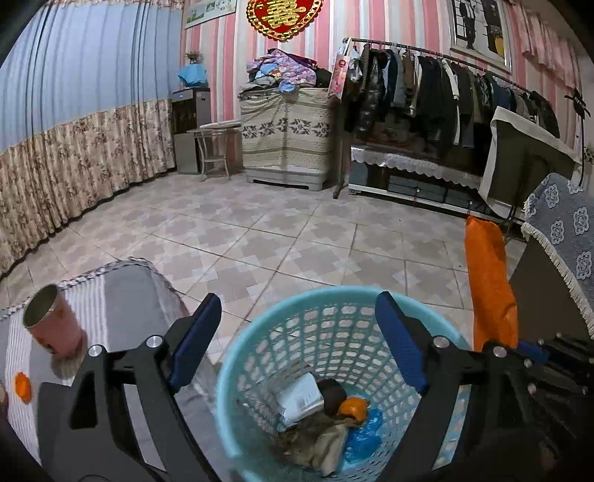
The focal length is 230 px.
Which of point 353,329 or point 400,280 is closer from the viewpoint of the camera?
point 353,329

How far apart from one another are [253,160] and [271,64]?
88.1 centimetres

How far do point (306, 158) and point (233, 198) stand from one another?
26.23 inches

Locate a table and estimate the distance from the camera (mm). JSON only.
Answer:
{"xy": [122, 296], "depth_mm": 239}

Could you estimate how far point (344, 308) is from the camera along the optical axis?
25.6cm

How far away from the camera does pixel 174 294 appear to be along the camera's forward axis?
1.169 ft

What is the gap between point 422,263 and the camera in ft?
3.60

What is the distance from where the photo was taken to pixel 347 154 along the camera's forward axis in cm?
189.8

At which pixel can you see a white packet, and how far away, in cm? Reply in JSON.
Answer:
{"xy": [301, 399], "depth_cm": 25.3}

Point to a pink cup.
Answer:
(52, 326)

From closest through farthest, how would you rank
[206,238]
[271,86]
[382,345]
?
[382,345], [206,238], [271,86]

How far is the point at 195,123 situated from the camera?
213.9 cm

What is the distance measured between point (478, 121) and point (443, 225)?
0.87 m

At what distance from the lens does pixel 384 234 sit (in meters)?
1.34

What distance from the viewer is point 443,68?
1070 mm

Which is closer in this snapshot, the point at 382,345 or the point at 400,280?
the point at 382,345

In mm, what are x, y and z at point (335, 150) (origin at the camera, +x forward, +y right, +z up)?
(1908, 335, 754)

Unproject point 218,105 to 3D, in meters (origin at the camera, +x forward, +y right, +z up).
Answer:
(2.224, -0.908, 1.512)

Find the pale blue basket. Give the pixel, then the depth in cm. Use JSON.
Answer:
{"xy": [259, 371], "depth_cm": 20.9}

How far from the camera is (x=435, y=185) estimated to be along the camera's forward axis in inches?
63.06

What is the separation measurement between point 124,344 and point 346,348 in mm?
286

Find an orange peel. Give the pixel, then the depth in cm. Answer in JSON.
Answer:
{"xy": [355, 408], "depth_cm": 26.1}

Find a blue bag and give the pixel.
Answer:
(362,439)
